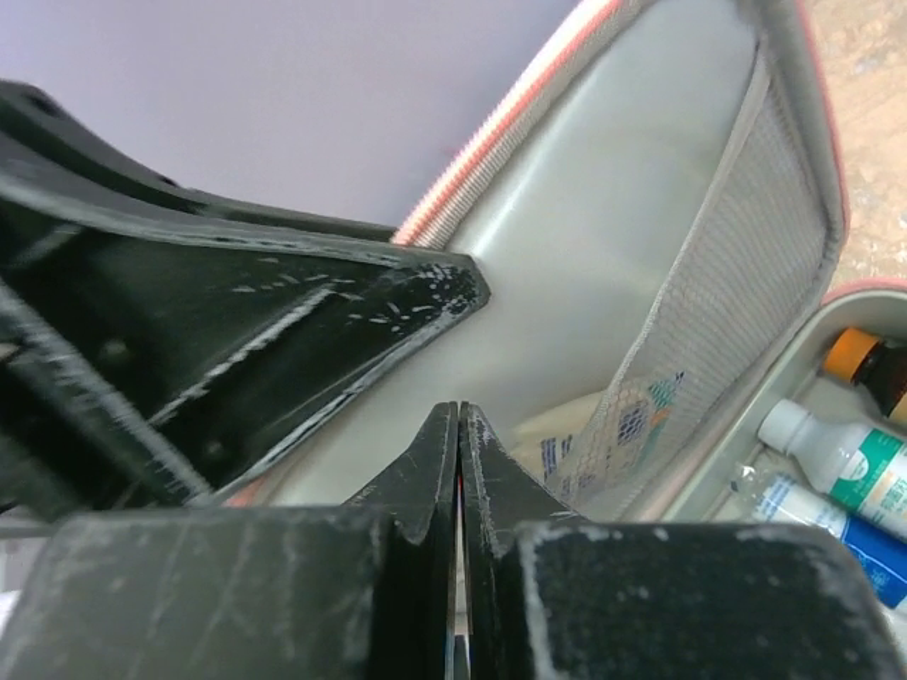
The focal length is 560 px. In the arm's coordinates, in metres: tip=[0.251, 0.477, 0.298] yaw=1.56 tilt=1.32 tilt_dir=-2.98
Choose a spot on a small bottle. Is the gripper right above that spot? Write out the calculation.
Small bottle: at (855, 463)
Spot straight below the gripper: (548, 452)
Offset right in the picture: about 0.091 m
Offset up in the picture: about 0.014 m
Picture right, in the arm's axes = (cos(yaw), sin(yaw)) = (cos(1.56), sin(1.56)) = (0.011, 1.000)
Picture up, in the arm's axes = (-sin(yaw), cos(yaw)) = (-1.000, 0.011)
Move = offset right * picture right + offset up * picture up = 0.091 * (0.011, 1.000) + 0.014 * (-1.000, 0.011) = (-0.013, 0.091) m
Goal = tip + move = (0.251, 0.477) + (-0.013, 0.091) = (0.238, 0.568) m
Length of the move = sqrt((-0.013)^2 + 0.091^2) = 0.092 m
Lined up (within 0.02 m)? 0.092 >= 0.02, so no
